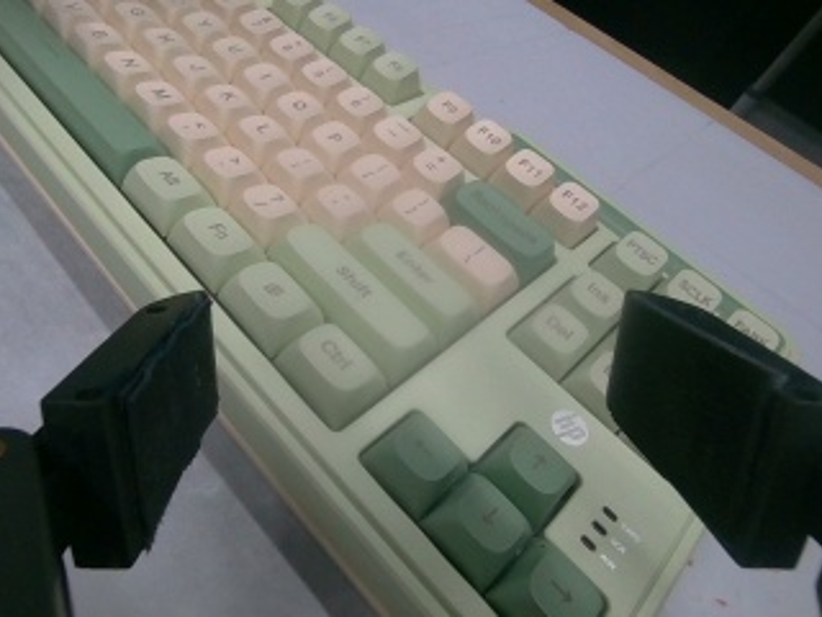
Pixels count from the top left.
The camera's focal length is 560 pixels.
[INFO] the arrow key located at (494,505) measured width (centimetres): 1.7
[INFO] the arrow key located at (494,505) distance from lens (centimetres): 11.6
